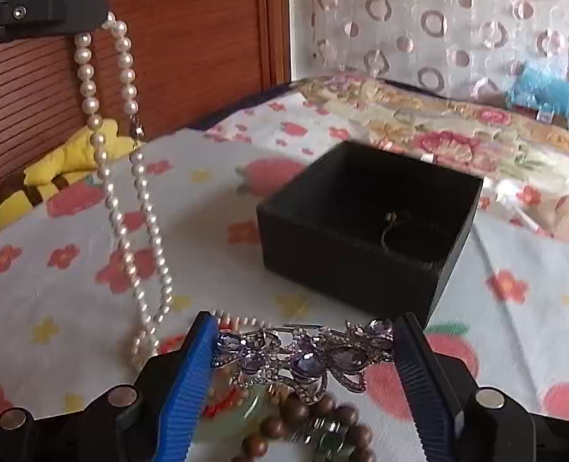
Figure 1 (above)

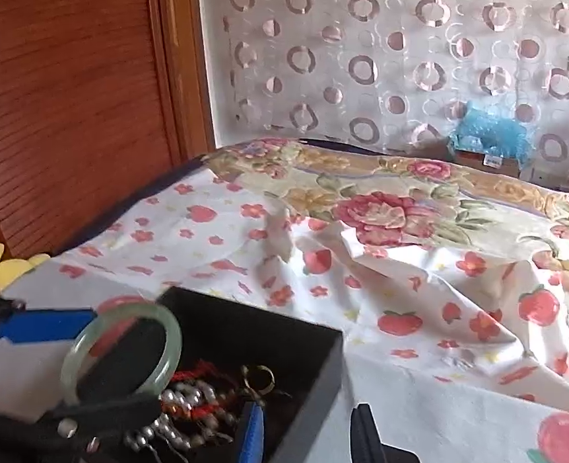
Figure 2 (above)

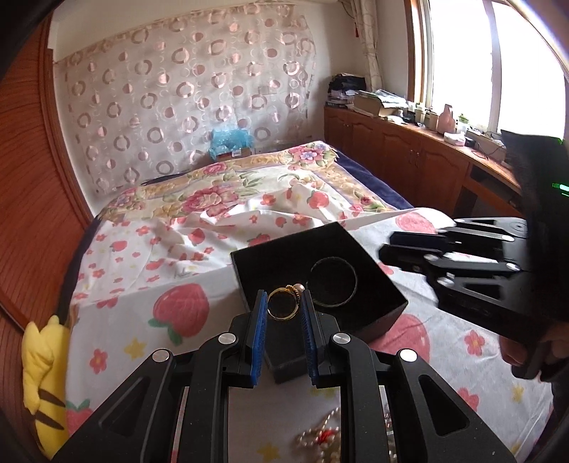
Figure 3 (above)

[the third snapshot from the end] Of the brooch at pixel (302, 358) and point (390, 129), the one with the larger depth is point (390, 129).
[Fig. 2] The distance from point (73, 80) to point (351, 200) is 828 mm.
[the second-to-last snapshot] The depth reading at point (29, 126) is 830 mm.
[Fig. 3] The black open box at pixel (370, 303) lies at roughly 205 mm from the camera.
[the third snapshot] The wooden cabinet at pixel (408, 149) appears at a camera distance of 1224 mm.
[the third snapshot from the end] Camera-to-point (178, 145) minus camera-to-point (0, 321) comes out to 233 mm.
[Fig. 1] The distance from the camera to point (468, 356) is 217 mm.
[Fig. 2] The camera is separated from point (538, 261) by 818 mm.
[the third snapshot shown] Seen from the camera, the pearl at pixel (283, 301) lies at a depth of 226 mm.
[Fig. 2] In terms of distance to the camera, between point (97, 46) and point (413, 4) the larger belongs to point (413, 4).
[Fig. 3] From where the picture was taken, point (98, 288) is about 469 mm away.
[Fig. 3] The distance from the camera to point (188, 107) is 1456 mm.
